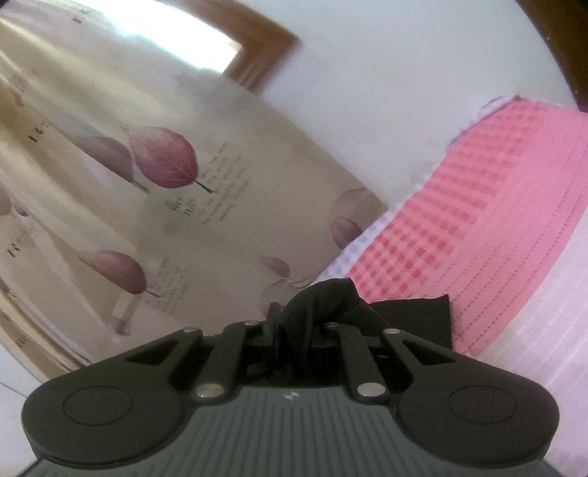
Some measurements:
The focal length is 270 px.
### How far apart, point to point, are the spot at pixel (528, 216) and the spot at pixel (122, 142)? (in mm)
About 576 mm

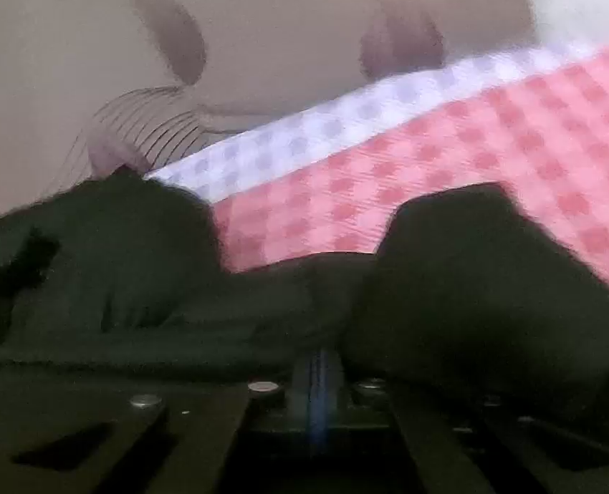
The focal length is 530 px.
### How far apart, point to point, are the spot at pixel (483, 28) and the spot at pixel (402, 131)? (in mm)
About 95 mm

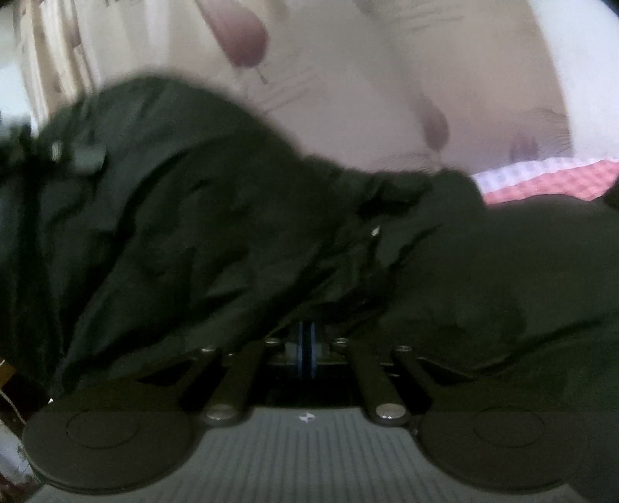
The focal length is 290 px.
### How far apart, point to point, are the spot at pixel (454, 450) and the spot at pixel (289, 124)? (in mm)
About 485 mm

